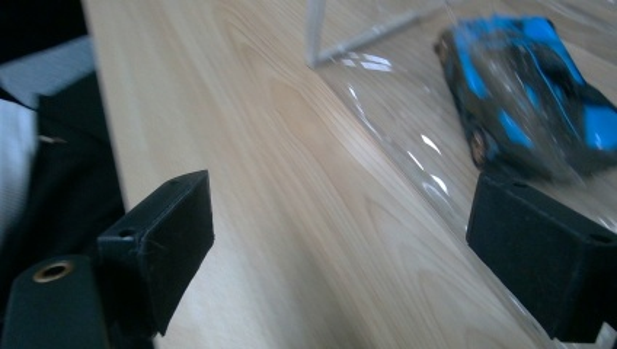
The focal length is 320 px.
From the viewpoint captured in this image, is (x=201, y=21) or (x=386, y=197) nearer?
(x=386, y=197)

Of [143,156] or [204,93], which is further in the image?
[204,93]

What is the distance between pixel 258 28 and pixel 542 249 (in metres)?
0.29

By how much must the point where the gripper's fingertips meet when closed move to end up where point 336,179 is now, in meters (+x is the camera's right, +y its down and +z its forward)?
(0.008, -0.003, 0.076)

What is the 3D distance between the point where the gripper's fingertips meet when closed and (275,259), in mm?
70

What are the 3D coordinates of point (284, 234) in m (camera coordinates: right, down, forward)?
(-0.013, 0.033, 0.173)

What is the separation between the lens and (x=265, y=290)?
0.514 feet

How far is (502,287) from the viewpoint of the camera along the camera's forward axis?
0.14 metres

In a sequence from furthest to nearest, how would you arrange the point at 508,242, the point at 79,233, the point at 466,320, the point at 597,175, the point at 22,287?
the point at 79,233 > the point at 597,175 > the point at 466,320 > the point at 508,242 > the point at 22,287

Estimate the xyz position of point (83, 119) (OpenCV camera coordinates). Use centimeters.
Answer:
(-23.2, -5.6, 32.5)

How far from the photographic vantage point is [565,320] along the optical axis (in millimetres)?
67

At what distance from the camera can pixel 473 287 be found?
5.73 inches

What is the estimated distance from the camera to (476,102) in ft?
0.59

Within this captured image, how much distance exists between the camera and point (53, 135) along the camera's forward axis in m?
0.29

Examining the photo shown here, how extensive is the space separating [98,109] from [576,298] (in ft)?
1.30

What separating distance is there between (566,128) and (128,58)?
335mm

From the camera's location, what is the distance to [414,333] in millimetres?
138

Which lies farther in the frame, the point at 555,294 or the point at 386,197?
the point at 386,197

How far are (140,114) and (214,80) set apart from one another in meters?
0.06

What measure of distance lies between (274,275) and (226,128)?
113 mm

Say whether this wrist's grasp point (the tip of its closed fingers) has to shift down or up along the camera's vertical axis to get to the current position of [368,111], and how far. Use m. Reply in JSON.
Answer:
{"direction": "up", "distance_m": 0.050}

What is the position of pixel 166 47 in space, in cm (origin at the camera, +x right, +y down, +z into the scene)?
(-13.3, -12.0, 29.6)

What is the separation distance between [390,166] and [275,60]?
13.9 cm

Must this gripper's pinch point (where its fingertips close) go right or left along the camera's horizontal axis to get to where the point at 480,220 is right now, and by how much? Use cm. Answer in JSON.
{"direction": "right", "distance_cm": 4.2}

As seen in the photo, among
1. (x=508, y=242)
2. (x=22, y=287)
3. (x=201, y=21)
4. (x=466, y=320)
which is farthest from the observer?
(x=201, y=21)

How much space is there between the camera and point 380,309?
0.14 metres

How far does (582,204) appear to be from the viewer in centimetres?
16.1
